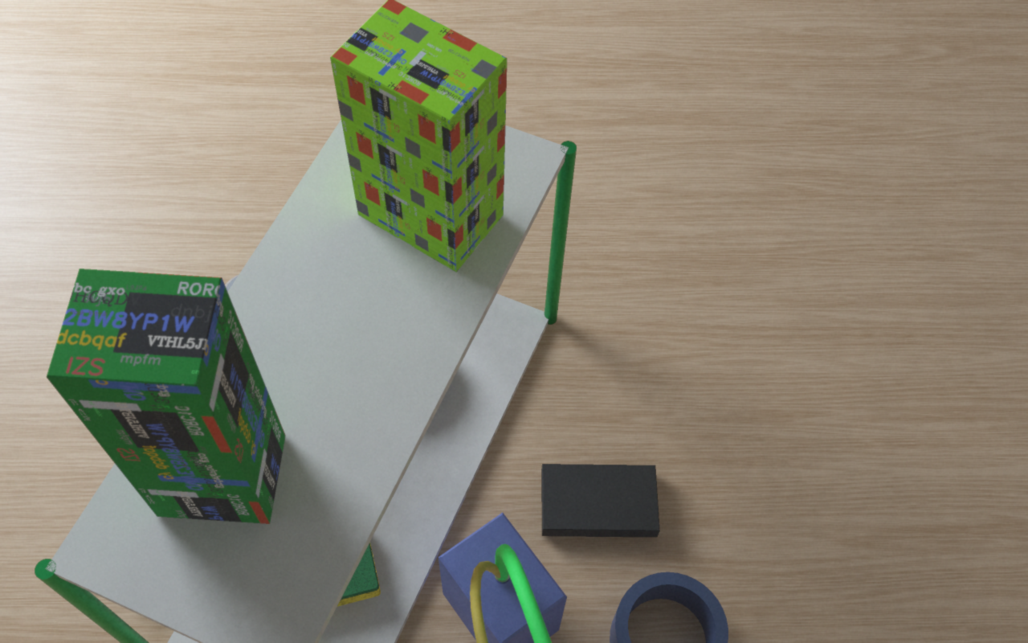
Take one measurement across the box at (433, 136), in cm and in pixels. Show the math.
True size: about 11.3 cm
Opposite edges: (343, 134), (504, 138)
Size in the image = sqrt((504 - 343)^2 + (138 - 134)^2) = 161 px
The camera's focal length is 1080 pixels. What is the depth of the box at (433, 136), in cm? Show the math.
Depth = focal length * true size / size in the image = 1080 * 11.3 / 161 = 75.8 cm
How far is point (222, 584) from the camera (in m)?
0.703
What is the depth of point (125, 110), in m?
1.260
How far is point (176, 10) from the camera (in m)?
1.339
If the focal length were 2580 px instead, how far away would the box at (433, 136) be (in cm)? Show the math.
Depth = focal length * true size / size in the image = 2580 * 11.3 / 161 = 181.1 cm
